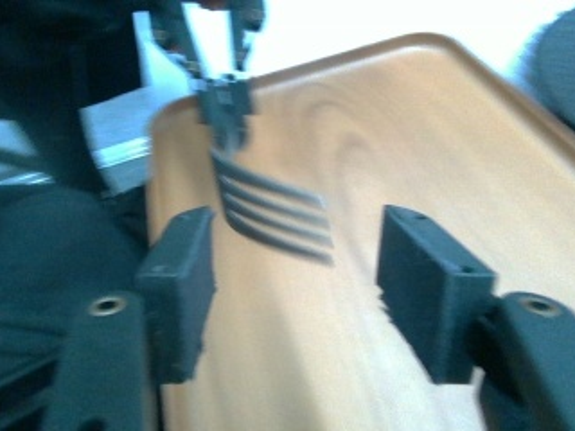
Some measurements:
Query: Which one is deeper in the image, point (168, 401) or point (520, 193)?
Result: point (520, 193)
Query: how far away is point (566, 142) from the camera in this shot
Answer in metres. A rough figure will do.
Result: approx. 0.25m
Query: If I'm looking through this camera, how far away is point (385, 401)? Answer in metres. A rough figure will do.
Result: approx. 0.18m
Query: Quick one: depth of point (27, 345)? Answer in metres. A rough figure will do.
Result: approx. 0.18m
Query: Point (480, 105) is less than 0.4m from camera, true?
Result: yes
Query: distance from camera to point (351, 227)? Answer in metres. A rough figure will do.
Result: approx. 0.24m
